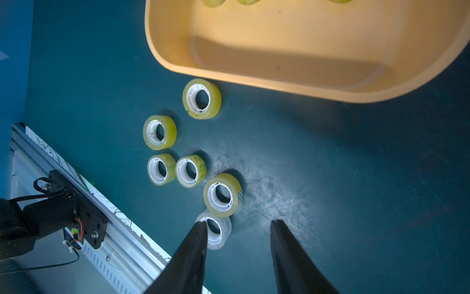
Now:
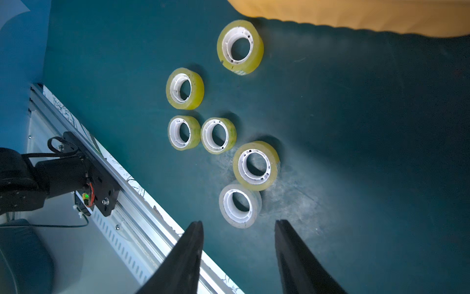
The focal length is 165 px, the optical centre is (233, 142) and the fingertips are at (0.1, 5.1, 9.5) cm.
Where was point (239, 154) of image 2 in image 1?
[208, 186]
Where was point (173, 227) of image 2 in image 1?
[159, 253]
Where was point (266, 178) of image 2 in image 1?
[231, 206]
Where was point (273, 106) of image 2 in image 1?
[233, 144]
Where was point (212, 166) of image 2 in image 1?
[189, 196]
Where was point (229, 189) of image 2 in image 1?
[202, 217]
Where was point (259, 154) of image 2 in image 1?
[224, 186]
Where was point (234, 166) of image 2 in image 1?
[204, 197]
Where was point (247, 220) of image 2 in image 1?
[219, 242]
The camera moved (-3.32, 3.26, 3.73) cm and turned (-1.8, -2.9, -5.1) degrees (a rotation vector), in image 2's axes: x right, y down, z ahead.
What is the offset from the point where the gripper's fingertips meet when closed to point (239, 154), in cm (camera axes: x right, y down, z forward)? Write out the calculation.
Same point in image 1: (208, 186)
Lens distortion: small
Without the rotation = (208, 186) rotated by (1.8, 2.9, 5.1) degrees = (213, 178)
Parallax in x = 213 − 239 = -26 px
Pixels from centre = 213 − 233 = -20 px
Depth = (focal length × move right − pixels from centre × move ahead) / parallax = (165 × (-3.32) − (-20) × 3.73) / (-26) = (-547.8 − (-74.6)) / (-26) = -473.2 / (-26) = 18.2 cm
Right of the camera = (x − centre x) × depth / focal length = (239 − 233) × 18.2 / 165 = 0.7 cm
Down from the camera = (y − centre y) × depth / focal length = (154 − 142) × 18.2 / 165 = 1.3 cm
Offset = (right, down, depth) − fingertips = (0.7, 1.3, 18.2) − (0.1, 5.1, 9.5) = (0.6, -3.8, 8.7) cm
Is that point where the fingertips would close? no
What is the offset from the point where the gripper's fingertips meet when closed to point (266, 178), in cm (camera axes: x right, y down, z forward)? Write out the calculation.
Same point in image 1: (231, 206)
Lens distortion: small
Without the rotation = (231, 206) rotated by (1.8, 2.9, 5.1) degrees = (234, 200)
Parallax in x = 234 − 266 = -32 px
Pixels from centre = 234 − 233 = 1 px
Depth = (focal length × move right − pixels from centre × move ahead) / parallax = (165 × (-3.32) − 1 × 3.73) / (-32) = (-547.8 − 3.73) / (-32) = -551.53 / (-32) = 17.2 cm
Right of the camera ≈ 3.5 cm
Down from the camera ≈ 3.5 cm
Offset = (right, down, depth) − fingertips = (3.5, 3.5, 17.2) − (0.1, 5.1, 9.5) = (3.4, -1.6, 7.7) cm
Is that point where the fingertips would close? no
